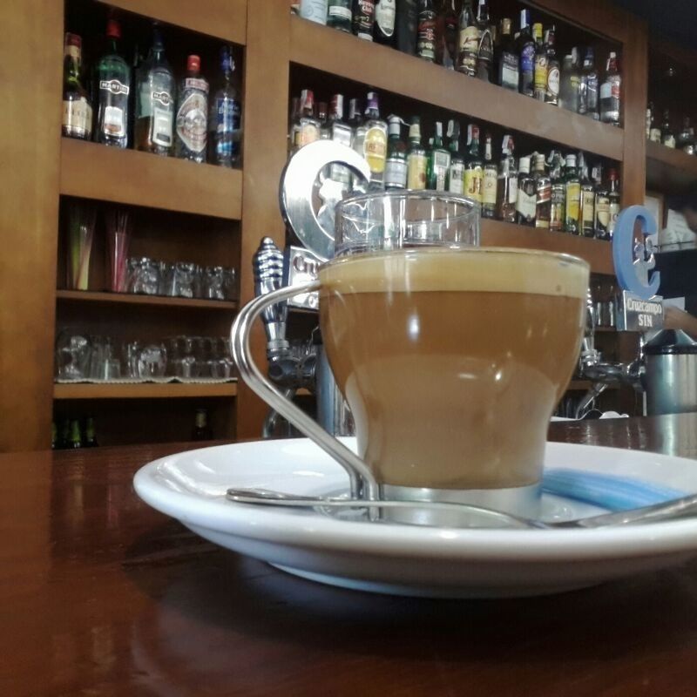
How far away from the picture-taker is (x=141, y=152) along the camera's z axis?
1537 millimetres

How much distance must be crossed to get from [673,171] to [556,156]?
2.60 ft

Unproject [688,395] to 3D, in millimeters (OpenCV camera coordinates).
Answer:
(633, 87, 1349)

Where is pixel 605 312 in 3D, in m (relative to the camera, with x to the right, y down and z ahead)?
(0.92, -0.13, 2.59)

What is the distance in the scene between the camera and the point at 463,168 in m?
2.12

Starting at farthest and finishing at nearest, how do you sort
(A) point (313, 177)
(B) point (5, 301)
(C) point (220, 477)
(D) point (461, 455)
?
(B) point (5, 301), (A) point (313, 177), (C) point (220, 477), (D) point (461, 455)

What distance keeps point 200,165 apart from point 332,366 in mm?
1355

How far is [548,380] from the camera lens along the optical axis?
0.34 meters

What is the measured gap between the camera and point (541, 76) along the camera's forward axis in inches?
90.9

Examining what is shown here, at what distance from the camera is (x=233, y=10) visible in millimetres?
1647

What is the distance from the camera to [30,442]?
145cm

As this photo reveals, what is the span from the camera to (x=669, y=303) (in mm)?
2984

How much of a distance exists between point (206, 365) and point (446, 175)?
2.92ft

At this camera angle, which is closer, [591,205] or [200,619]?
[200,619]

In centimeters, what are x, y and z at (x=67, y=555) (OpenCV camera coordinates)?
(-11, 8, 29)

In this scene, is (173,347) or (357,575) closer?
(357,575)

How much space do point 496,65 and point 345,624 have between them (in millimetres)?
2318

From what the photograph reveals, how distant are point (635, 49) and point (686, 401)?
1.70 metres

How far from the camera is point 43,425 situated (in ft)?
4.76

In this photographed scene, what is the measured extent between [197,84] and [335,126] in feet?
1.19

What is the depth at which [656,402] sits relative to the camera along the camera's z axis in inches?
53.9

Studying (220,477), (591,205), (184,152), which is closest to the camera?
(220,477)
